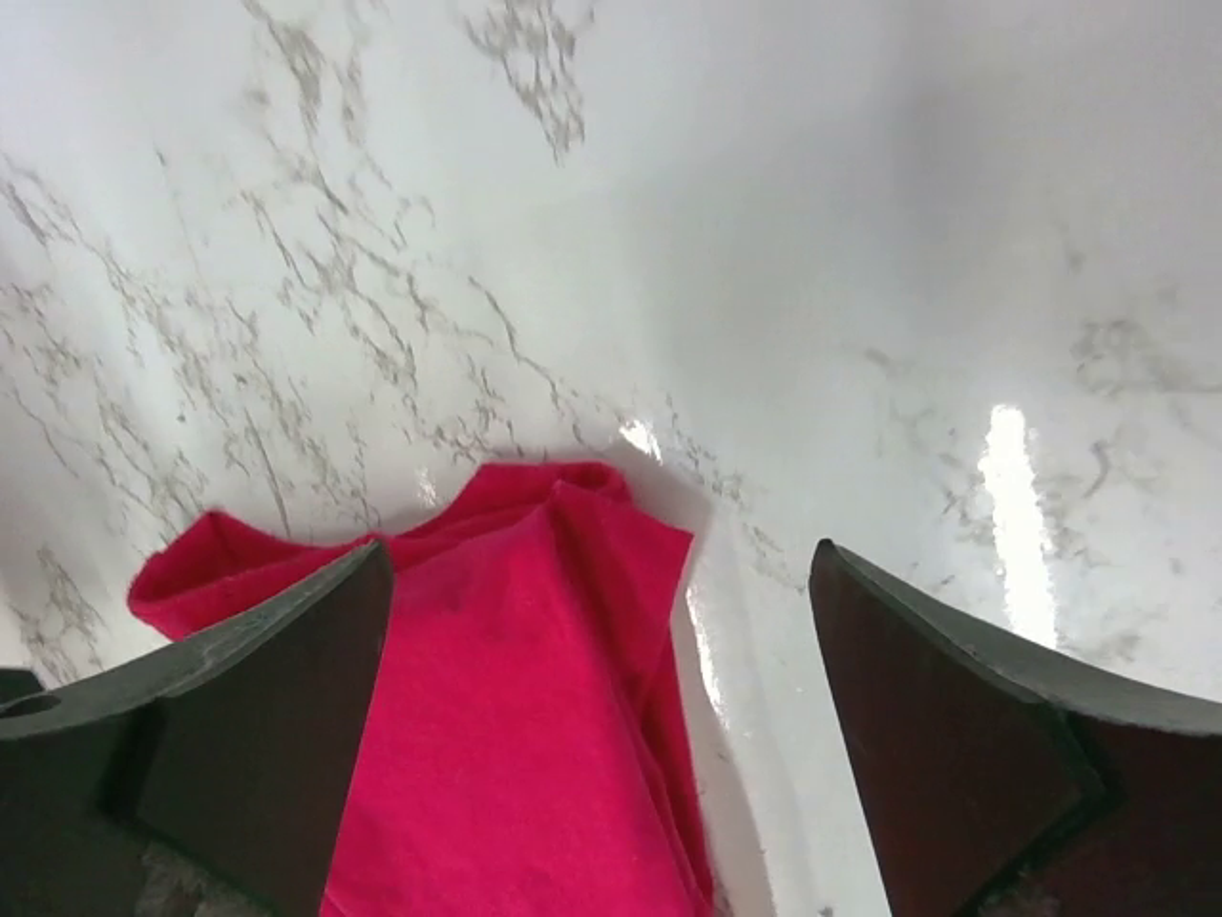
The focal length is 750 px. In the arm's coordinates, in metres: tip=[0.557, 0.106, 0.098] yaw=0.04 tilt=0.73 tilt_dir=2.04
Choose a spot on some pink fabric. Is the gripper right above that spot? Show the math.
Pink fabric: at (524, 784)
Going straight down, the gripper lands at: (696, 473)
Gap right in the image: about -0.045 m
Gap up in the image: about -0.095 m
Image right, in the arm's axes = (cos(yaw), sin(yaw)) = (cos(0.04), sin(0.04)) = (0.999, 0.040)
Image up, in the arm's axes = (-sin(yaw), cos(yaw)) = (-0.040, 0.999)
Move = gap right * image right + gap up * image up = -0.045 * (0.999, 0.040) + (-0.095) * (-0.040, 0.999) = (-0.041, -0.097) m
New position = tip + move = (0.557, 0.106) + (-0.041, -0.097) = (0.516, 0.009) m
Distance to move = sqrt((-0.041)^2 + (-0.097)^2) = 0.105 m
Lined up (within 0.02 m)? 0.105 >= 0.02, so no
